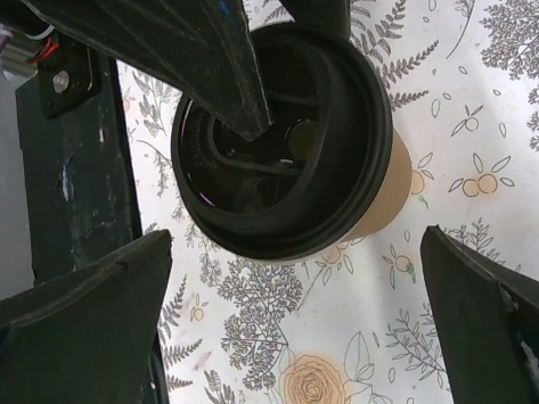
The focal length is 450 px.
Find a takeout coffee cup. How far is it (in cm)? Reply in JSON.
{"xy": [324, 181], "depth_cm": 13.9}
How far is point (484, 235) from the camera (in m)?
0.22
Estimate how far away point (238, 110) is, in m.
0.14
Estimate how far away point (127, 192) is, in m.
0.34
